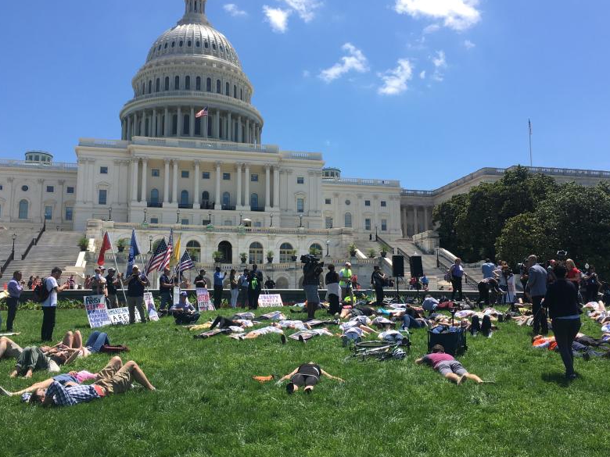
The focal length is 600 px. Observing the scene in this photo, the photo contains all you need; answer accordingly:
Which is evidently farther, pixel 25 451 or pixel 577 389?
pixel 577 389

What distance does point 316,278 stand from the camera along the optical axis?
20.5 metres

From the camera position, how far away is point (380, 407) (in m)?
9.37

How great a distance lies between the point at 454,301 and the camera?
71.6ft

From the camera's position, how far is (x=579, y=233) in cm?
4588

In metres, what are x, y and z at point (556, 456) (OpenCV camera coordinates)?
(3.11, 2.82, 7.54)

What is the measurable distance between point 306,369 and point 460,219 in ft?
201

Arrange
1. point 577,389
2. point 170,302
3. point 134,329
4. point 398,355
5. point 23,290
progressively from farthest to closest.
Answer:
1. point 23,290
2. point 170,302
3. point 134,329
4. point 398,355
5. point 577,389

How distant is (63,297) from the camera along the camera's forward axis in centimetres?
2973

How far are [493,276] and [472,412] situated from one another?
15980 mm

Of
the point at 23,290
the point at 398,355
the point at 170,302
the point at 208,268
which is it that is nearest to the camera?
the point at 398,355

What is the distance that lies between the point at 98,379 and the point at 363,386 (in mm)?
4716

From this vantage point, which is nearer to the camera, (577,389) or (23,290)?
(577,389)

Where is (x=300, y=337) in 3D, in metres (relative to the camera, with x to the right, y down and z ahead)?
(-0.11, 2.81, 15.45)

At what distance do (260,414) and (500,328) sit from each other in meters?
9.99

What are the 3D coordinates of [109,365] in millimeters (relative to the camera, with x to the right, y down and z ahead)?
(-3521, 2460, 10782)

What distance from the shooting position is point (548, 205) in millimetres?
49192

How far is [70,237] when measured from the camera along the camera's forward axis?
69455 mm

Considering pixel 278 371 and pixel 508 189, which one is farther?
pixel 508 189

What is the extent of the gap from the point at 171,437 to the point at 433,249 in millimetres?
68243

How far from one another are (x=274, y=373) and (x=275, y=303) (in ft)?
52.3

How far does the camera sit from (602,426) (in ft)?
27.7

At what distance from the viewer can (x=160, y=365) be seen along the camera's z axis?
1241cm
